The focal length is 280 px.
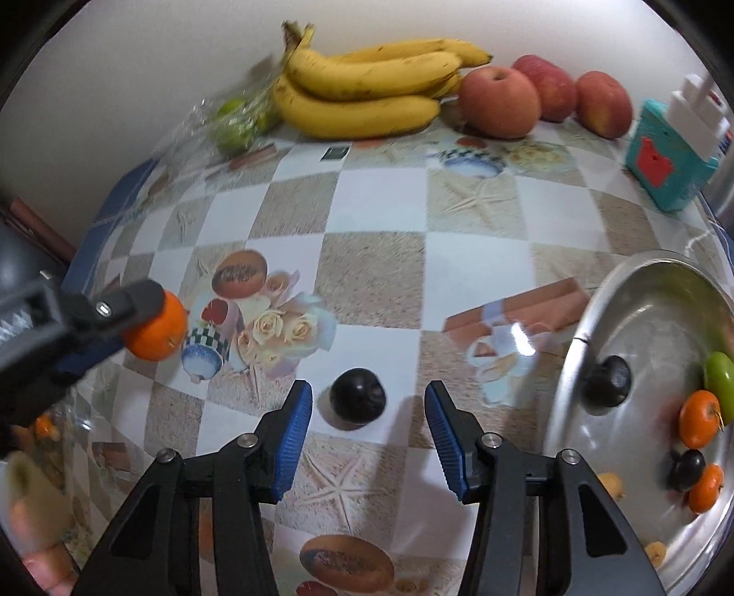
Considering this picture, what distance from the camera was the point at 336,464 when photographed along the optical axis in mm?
134

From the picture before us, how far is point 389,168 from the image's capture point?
7.75 inches

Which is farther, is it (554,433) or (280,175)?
(280,175)

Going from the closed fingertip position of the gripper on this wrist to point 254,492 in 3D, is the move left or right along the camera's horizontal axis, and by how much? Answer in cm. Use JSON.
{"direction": "left", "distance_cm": 3.1}

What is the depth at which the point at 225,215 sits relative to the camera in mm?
223

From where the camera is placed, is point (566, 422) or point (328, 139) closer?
point (566, 422)

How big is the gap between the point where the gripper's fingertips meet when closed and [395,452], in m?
0.036

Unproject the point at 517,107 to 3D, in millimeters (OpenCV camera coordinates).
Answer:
(119, -164, 152)

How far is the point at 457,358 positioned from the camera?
140 mm

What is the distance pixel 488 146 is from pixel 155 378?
1.113 ft

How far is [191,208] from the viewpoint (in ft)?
0.801

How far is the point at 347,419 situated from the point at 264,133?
0.319 m

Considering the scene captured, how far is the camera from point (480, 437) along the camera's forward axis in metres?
0.074

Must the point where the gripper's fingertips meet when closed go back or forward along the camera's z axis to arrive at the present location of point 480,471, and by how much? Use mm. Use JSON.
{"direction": "back", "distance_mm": 65}

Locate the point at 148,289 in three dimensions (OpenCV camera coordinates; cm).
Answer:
(-10.4, -1.2, 10.5)

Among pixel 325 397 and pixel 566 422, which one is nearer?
pixel 566 422

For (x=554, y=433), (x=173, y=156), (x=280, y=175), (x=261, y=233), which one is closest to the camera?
(x=554, y=433)

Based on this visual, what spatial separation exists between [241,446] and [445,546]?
0.118 metres

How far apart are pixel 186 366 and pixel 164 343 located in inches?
2.83

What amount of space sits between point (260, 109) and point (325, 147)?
0.324ft

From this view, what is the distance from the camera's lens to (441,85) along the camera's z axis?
0.188m

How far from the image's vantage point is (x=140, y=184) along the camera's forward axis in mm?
347

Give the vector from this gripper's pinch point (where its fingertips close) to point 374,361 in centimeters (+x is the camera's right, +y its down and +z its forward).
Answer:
(0.4, -1.1, 2.1)

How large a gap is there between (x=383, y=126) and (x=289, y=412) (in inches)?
9.01

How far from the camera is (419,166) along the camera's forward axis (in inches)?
7.54

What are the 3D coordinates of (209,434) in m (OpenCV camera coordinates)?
(-0.104, 0.079, 0.154)

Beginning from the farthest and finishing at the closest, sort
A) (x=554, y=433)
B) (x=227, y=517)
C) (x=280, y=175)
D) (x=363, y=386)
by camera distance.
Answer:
(x=280, y=175)
(x=363, y=386)
(x=554, y=433)
(x=227, y=517)
